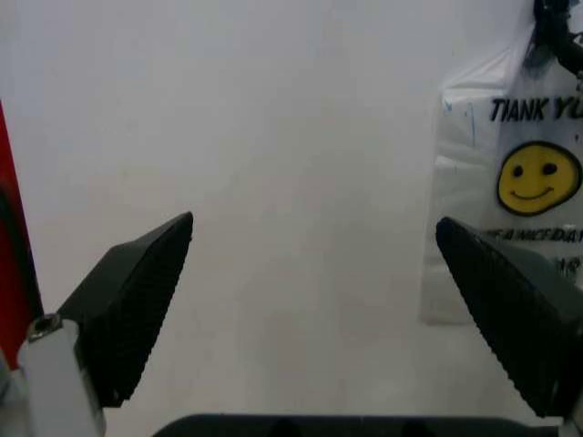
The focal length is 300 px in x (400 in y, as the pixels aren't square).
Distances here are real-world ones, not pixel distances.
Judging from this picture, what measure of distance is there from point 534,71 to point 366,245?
0.308 m

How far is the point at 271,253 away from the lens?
1.585 feet

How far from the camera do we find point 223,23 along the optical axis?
0.417m

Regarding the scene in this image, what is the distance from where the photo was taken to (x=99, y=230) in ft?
1.549

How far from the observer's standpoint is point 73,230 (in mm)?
471

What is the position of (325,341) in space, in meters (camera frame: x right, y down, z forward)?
(0.063, 0.155, 0.514)

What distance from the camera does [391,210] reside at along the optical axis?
1.547 ft

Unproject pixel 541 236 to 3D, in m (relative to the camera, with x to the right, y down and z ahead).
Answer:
(0.404, 0.017, 0.472)

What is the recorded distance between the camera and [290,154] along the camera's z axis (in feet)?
1.488

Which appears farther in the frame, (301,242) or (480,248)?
(301,242)

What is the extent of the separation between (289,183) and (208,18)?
0.691ft

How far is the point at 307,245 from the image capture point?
48.1 centimetres

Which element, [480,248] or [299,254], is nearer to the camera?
[480,248]

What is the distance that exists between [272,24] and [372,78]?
0.509 ft

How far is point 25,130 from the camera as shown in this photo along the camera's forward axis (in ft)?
1.446

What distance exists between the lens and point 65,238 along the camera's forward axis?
1.553ft

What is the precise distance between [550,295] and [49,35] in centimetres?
57.2

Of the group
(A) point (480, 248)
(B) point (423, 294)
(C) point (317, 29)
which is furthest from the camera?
(B) point (423, 294)

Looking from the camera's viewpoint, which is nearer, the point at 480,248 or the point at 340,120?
the point at 480,248

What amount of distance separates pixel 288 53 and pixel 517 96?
34.2 centimetres

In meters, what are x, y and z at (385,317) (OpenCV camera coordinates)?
(0.165, 0.122, 0.507)

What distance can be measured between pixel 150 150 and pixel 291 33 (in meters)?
0.248

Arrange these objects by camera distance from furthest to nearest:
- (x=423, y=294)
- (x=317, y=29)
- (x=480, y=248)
(x=423, y=294)
(x=317, y=29)
(x=480, y=248)
